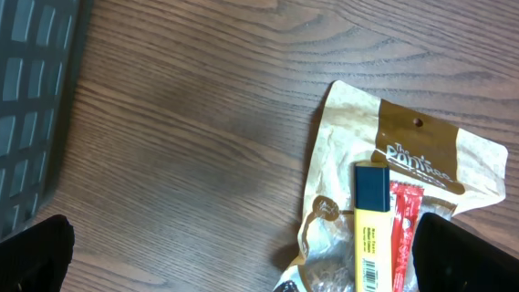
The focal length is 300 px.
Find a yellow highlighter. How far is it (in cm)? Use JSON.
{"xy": [373, 215], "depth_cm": 22.1}
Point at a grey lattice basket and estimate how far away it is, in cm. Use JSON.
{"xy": [8, 10], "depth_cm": 15.6}
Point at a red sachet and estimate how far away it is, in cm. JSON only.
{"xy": [406, 194], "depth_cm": 22.5}
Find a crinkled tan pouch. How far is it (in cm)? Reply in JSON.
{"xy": [441, 159], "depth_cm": 23.3}
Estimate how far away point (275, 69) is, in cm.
25.7
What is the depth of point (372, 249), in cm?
22.3
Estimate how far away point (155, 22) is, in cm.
26.0
